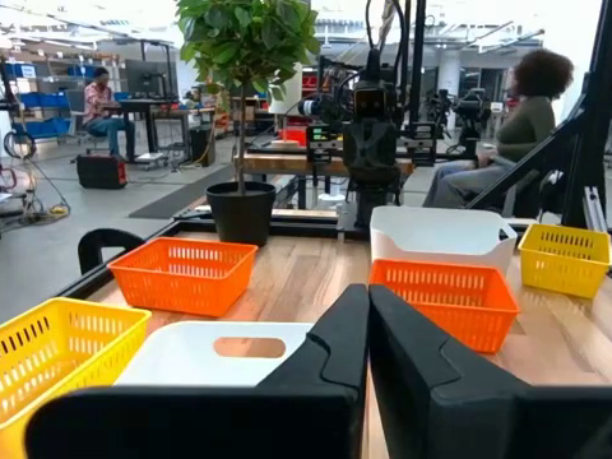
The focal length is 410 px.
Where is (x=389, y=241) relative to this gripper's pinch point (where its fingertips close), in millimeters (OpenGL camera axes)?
(91, 4, -421)

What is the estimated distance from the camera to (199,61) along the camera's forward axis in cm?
60.1

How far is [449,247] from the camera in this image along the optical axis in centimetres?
63.3

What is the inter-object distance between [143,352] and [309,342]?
266 millimetres

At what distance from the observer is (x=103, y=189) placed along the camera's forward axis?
15.139 ft

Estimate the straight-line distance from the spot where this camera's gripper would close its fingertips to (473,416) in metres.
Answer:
0.063

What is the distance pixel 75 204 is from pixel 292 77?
13.266ft

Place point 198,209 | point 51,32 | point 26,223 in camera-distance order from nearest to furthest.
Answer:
1. point 198,209
2. point 26,223
3. point 51,32

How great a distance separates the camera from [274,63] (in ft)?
2.020

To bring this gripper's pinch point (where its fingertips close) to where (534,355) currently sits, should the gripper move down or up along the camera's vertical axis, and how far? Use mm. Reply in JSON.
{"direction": "down", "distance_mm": 111}

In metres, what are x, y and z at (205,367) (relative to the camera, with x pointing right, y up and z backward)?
(-0.076, -0.106, -0.321)

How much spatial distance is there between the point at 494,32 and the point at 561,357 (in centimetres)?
428.5

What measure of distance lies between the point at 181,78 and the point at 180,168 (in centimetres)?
110.2

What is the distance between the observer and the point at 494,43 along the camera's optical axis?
388.4 cm

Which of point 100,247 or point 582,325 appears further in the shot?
point 100,247

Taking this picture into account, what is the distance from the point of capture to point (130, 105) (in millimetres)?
4956

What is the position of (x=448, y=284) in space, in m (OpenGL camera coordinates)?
(0.176, -0.069, -0.499)

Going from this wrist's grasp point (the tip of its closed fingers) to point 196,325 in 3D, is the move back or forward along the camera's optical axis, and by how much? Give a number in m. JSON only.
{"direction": "forward", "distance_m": 0.219}

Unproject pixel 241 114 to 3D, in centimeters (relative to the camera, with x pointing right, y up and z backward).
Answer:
(-10.3, 18.7, -68.1)

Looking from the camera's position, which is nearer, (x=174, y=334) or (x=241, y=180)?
(x=174, y=334)

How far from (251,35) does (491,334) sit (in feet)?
1.608

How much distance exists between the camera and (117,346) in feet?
1.202

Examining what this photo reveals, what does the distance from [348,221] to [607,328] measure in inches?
17.35

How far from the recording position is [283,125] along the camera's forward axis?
2199 mm

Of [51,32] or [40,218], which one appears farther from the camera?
[51,32]

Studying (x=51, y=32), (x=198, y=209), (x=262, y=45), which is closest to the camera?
(x=262, y=45)

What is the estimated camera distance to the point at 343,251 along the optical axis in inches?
27.59
